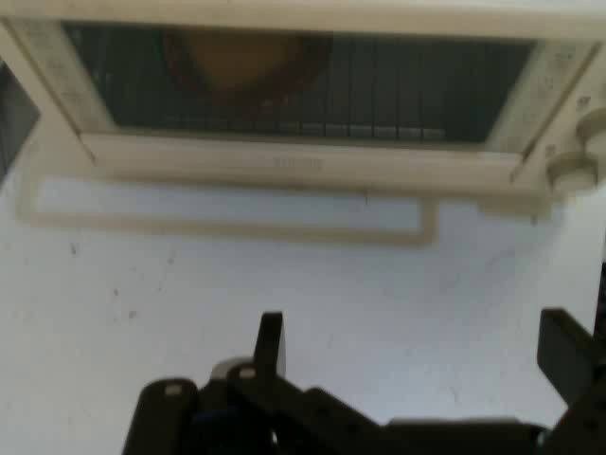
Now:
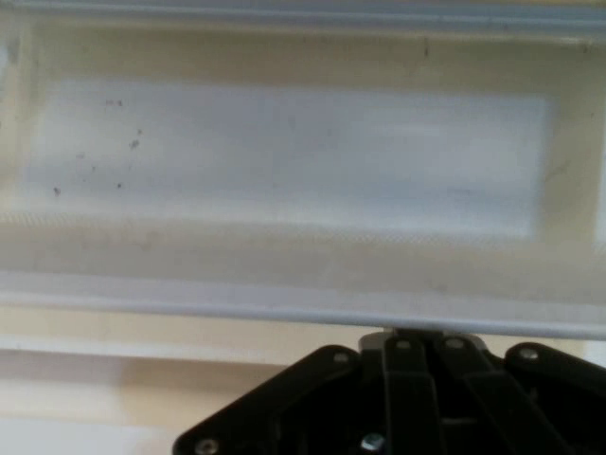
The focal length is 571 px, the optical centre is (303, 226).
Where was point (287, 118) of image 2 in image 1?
[273, 237]
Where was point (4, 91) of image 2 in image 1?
[82, 218]
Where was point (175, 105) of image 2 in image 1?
[198, 228]
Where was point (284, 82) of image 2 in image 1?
[271, 214]
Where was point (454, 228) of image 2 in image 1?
[385, 311]
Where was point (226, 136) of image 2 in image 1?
[232, 249]
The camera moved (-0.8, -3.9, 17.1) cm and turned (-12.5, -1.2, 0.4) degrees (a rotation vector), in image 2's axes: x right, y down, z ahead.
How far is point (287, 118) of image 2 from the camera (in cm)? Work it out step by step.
Match in image 1: (273, 237)
Lens distortion: small
With the camera's turn undone = (273, 237) rotated by (12.5, 1.2, -0.4) degrees = (284, 111)
Shift in y = 111 − 118 = -7 px, too small to triangulate
Estimated depth ≈ 36.9 cm
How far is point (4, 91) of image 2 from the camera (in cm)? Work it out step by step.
Match in image 1: (82, 218)
Lens distortion: small
With the camera's turn undone = (82, 218) rotated by (12.5, 1.2, -0.4) degrees = (89, 93)
Shift in x = 89 − 4 = 85 px
Pixels from centre = 89 − 303 = -214 px
Depth = (focal length × move right − pixels from centre × move ahead) ÷ shift = (571 × (-0.8) − (-214) × 17.1) ÷ 85 = (-456.8 − (-3659.4)) ÷ 85 = 3202.6 ÷ 85 = 37.7 cm
